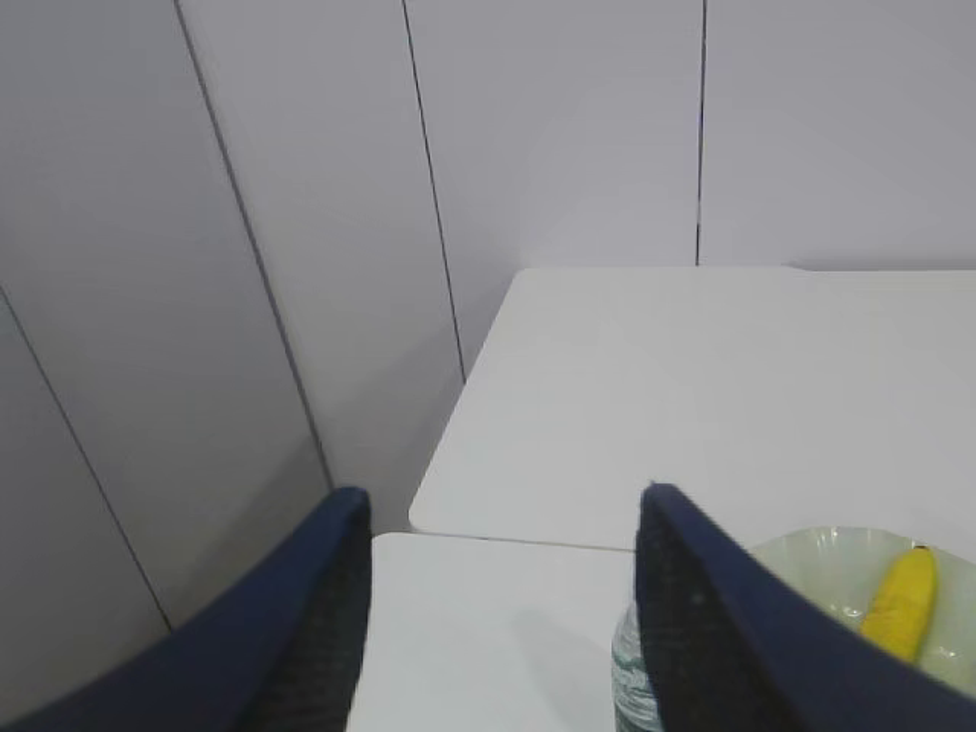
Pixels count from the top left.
- jaw alignment to the bottle at x=635, y=708: 8.2 cm to the right / 28.7 cm down
- forward distance from the jaw tips along the gripper's axis to the bottle at x=635, y=708: 23.6 cm
